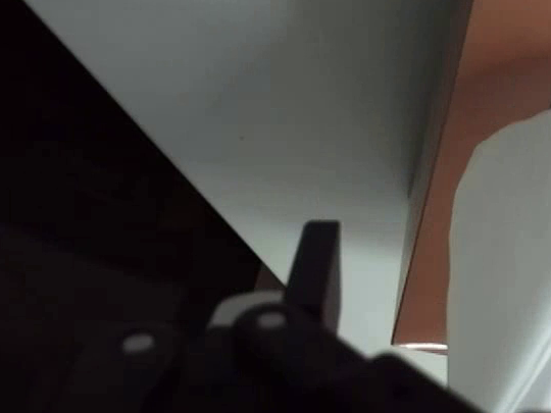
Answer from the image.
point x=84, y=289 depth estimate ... 59.9 cm
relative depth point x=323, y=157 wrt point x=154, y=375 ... 34.7 cm
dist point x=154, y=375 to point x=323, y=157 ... 35.3 cm
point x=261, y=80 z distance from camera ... 43.1 cm
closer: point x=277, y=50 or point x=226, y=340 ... point x=226, y=340
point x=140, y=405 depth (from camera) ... 10.0 cm
